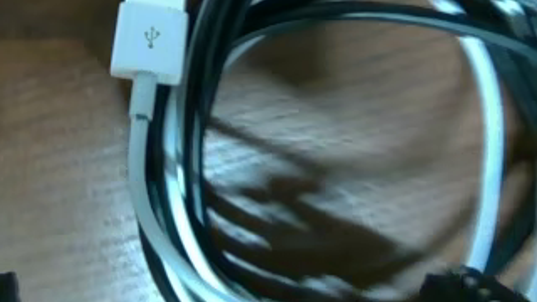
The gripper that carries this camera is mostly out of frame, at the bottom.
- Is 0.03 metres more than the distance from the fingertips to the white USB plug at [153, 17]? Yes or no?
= no
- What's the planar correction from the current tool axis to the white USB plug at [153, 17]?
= left 0.012 metres; up 0.042 metres
